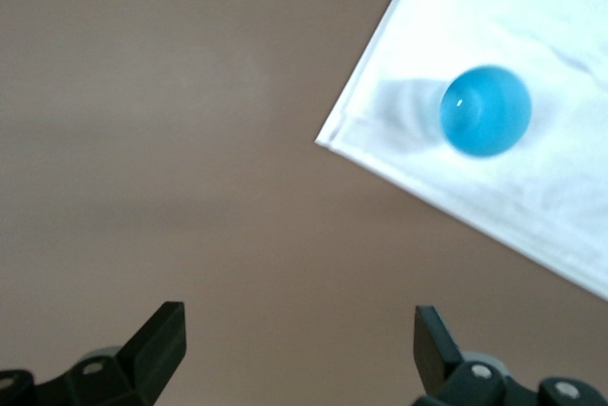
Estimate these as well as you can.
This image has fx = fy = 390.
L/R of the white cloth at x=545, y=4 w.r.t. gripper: Right
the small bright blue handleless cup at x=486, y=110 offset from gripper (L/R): Right: 16cm
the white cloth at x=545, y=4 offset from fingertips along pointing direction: 23cm
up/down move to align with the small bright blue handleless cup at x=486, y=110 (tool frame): Up: 10cm
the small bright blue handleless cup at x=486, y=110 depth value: 36cm
